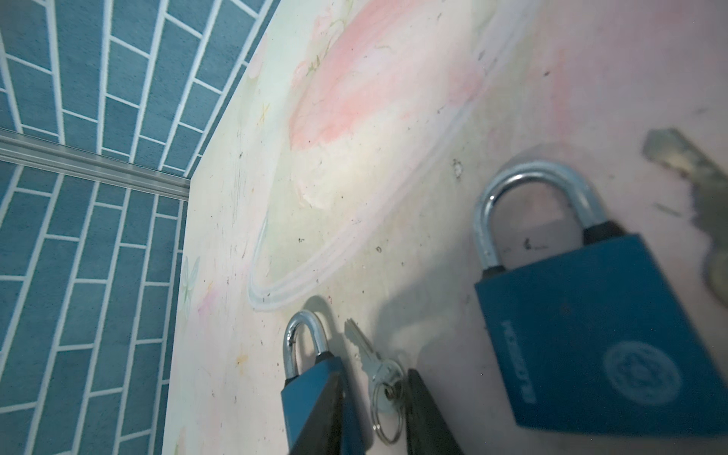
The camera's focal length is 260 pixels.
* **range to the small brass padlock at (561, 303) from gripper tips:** Can't see any small brass padlock.
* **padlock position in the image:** (303, 389)
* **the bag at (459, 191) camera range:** No bag visible.
